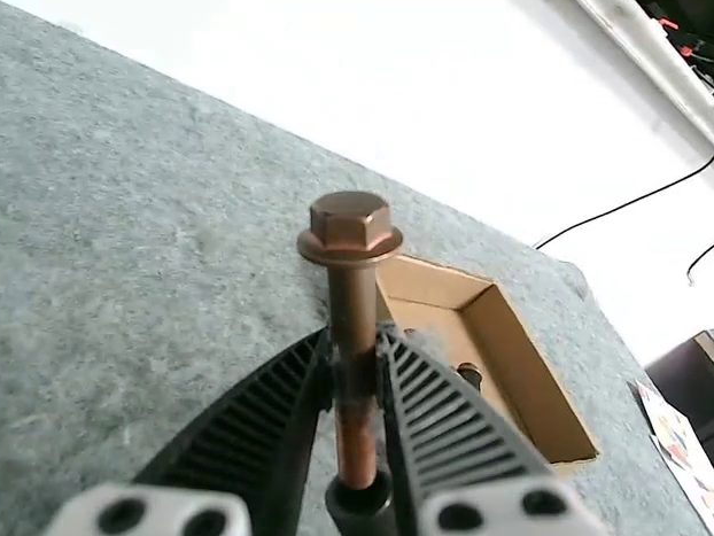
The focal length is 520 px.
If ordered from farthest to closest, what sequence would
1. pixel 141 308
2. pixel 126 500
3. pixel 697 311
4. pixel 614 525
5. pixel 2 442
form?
pixel 697 311 > pixel 614 525 > pixel 141 308 > pixel 2 442 > pixel 126 500

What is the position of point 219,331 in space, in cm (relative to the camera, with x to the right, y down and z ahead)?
(-7.0, 3.2, 26.4)

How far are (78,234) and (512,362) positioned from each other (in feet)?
1.02

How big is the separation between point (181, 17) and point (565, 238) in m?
0.54

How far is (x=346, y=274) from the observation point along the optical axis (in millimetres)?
110

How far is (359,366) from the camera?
0.395 feet

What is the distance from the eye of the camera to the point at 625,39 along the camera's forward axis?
477 mm

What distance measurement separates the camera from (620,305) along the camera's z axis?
0.89m

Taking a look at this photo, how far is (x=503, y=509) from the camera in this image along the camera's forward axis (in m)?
0.07

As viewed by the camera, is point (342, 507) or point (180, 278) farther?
point (180, 278)

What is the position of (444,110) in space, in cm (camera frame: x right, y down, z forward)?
(8.6, -15.4, 51.0)

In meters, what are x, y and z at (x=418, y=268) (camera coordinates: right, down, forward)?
(0.044, 0.000, 0.372)

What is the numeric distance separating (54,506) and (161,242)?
14.7 cm

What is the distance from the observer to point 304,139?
490 millimetres

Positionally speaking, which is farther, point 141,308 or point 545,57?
point 545,57

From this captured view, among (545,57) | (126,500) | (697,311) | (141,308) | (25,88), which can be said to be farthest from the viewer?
(697,311)

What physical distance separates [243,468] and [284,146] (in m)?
0.39

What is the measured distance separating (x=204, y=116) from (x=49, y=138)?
0.14 m

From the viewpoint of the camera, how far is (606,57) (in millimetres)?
512

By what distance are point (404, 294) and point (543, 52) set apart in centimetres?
27.9

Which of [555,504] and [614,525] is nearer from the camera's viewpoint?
[555,504]

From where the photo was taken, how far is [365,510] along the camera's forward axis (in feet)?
0.41

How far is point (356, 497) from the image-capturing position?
0.416 feet
